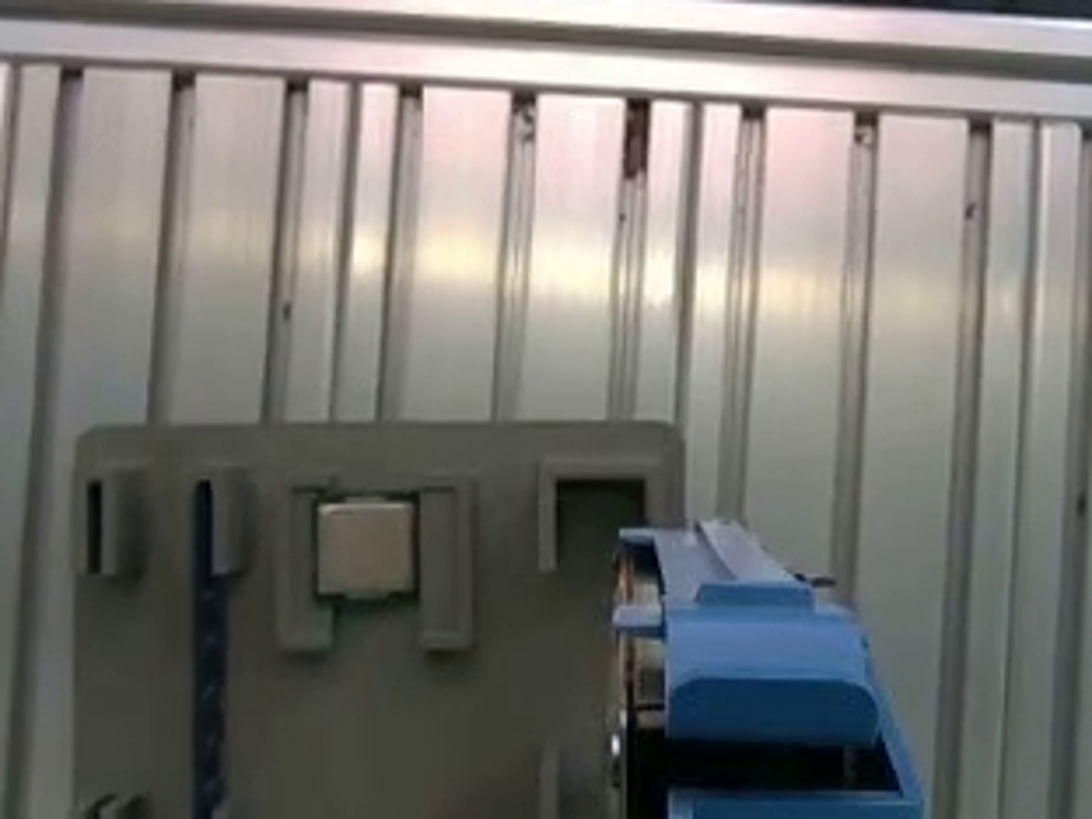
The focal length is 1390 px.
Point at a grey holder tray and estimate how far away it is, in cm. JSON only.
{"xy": [372, 803], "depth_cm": 46.8}
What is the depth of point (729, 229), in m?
0.485
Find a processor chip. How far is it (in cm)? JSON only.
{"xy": [362, 547], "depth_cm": 46.2}
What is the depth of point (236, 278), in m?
0.484
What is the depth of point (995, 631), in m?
0.479
